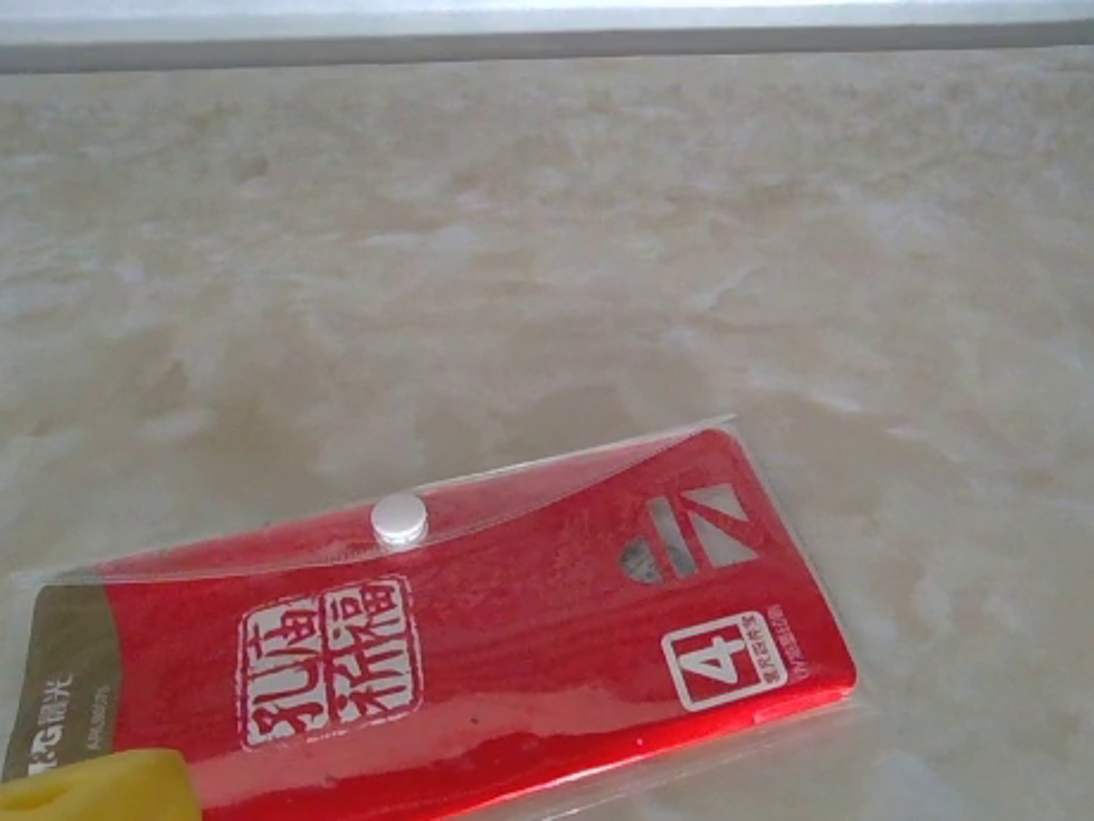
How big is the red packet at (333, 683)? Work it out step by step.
Actual size ≈ 16.3 cm
Opposite edges: (6, 765), (806, 565)
Size in the image = √((806 - 6)² + (765 - 565)²) = 825 px
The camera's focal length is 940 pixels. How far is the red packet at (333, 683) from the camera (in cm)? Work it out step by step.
Depth = focal length · actual size / size in the image = 940 · 16.3 / 825 = 18.6 cm
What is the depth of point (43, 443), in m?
0.242
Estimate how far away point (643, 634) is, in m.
0.194
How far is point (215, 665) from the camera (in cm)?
18.9
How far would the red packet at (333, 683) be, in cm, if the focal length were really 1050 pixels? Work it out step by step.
Depth = focal length · actual size / size in the image = 1050 · 16.3 / 825 = 20.7 cm
